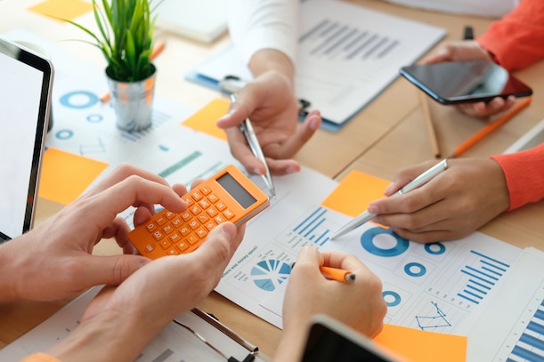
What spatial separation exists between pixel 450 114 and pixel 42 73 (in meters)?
0.71

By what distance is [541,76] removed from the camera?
4.11 ft

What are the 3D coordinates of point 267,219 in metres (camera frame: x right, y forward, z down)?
(-0.01, 0.90, 0.05)

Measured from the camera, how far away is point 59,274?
678 millimetres

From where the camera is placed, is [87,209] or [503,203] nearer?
[87,209]

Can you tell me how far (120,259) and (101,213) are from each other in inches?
2.2

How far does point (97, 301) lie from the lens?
69cm

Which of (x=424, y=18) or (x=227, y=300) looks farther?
(x=424, y=18)

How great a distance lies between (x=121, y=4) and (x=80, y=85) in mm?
252

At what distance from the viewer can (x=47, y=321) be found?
73cm

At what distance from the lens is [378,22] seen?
1.41m

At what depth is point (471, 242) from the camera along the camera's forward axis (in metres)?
0.87

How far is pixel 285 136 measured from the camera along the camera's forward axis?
105cm

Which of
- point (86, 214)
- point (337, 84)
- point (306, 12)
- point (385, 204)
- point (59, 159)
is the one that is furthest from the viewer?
point (306, 12)

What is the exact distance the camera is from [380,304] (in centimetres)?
71

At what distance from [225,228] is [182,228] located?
67mm

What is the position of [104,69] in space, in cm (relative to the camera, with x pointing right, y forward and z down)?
(-30, 111, -20)

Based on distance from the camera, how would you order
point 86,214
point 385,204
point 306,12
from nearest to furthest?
point 86,214, point 385,204, point 306,12

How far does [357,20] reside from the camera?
1.41m

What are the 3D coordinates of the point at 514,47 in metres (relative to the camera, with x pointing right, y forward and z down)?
(0.48, 1.23, -0.26)

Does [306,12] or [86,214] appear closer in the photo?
[86,214]

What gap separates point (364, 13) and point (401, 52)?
18 centimetres

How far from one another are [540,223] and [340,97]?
0.43 metres
